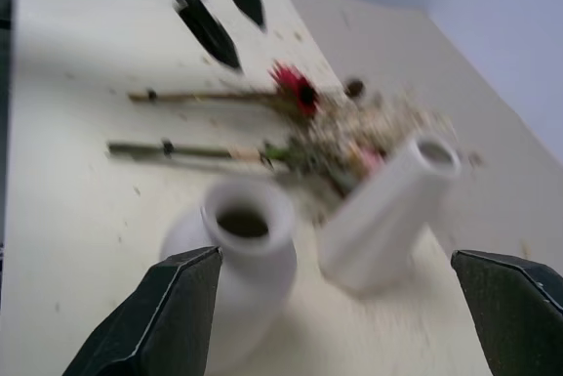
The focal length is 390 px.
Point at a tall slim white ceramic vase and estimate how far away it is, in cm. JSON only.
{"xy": [367, 240], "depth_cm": 30.0}
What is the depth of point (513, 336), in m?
0.078
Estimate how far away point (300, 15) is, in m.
0.663
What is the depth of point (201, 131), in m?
0.402
